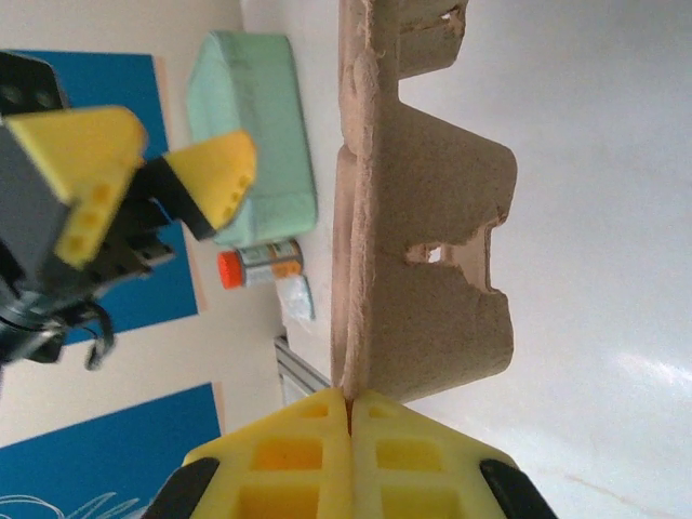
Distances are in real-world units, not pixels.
Let me check the distance from the spot at pixel x=617, y=197 to the spot at pixel x=385, y=285. A rough figure will do.
=> Approx. 18 cm
Let me check the distance from the spot at pixel x=125, y=275 to the spot at pixel x=501, y=98. A rough figure will do.
=> Approx. 24 cm
Let me check the distance from the spot at pixel x=137, y=210 to the spot at pixel x=374, y=418. A rough figure will do.
=> Approx. 23 cm
The spot at pixel x=617, y=197 and the spot at pixel x=48, y=301: which of them is farther from the lens?
=> The spot at pixel x=617, y=197
By how much does the camera's distance to the spot at pixel x=137, y=210 exceed its distance to the spot at pixel x=125, y=275? A rough figure will do.
=> Approx. 4 cm
is the spot at pixel x=385, y=285 behind the spot at pixel x=501, y=98 depth-wise
=> No
